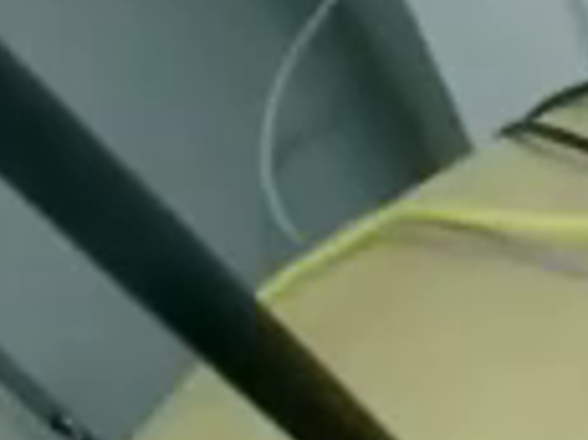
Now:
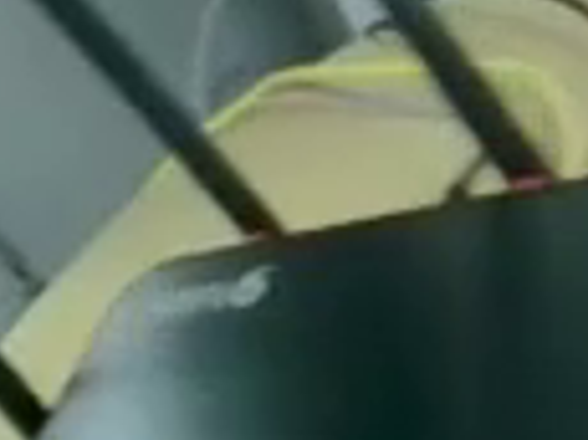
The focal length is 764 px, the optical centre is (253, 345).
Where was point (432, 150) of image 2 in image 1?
out of view
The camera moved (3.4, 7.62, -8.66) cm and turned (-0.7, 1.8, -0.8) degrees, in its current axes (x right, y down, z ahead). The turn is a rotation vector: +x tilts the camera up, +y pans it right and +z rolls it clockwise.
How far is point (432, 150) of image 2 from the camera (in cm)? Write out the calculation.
In image 1: out of view, so can't triangulate
Depth by eye: about 28.3 cm
